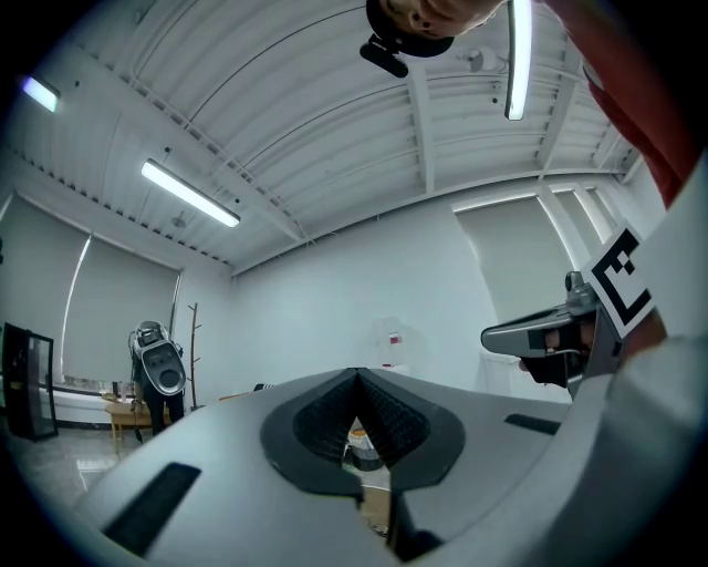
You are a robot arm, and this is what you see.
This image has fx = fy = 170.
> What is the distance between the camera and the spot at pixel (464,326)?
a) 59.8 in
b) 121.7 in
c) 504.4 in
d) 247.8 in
a
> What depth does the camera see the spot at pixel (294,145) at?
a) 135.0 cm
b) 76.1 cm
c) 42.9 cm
a
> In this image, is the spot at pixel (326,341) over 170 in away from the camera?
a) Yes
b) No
b
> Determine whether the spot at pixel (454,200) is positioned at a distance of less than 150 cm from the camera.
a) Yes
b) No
b
